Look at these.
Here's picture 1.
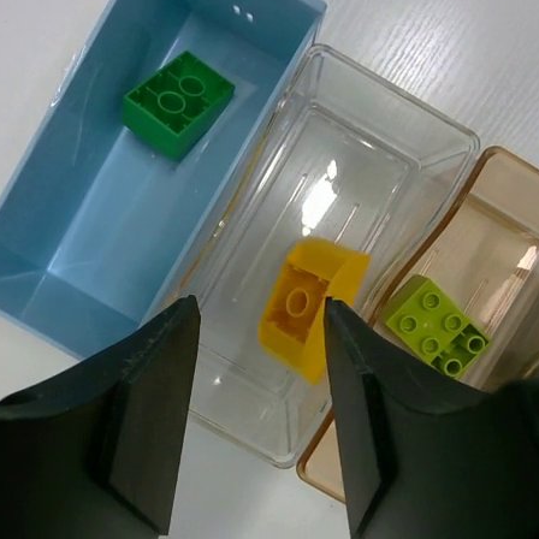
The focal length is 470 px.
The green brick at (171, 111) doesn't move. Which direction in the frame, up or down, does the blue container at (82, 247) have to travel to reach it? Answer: Up.
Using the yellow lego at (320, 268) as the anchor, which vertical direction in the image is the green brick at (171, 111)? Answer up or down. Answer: Up.
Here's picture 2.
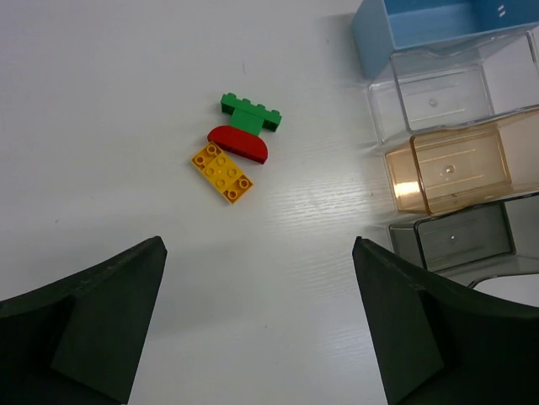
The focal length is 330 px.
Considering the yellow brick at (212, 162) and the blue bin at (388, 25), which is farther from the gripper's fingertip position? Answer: The blue bin.
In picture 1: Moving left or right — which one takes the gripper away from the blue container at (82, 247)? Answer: Right.
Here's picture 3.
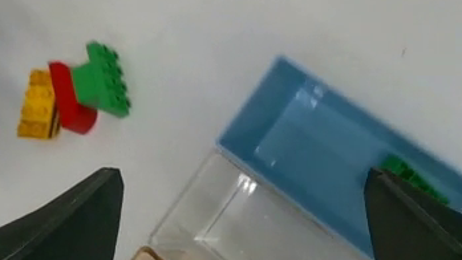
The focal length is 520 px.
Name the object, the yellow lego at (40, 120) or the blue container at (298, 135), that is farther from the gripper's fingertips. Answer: The yellow lego.
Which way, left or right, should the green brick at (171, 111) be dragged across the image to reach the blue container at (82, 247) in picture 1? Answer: Left.
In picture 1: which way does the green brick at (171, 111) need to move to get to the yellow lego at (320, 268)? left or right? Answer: Right.
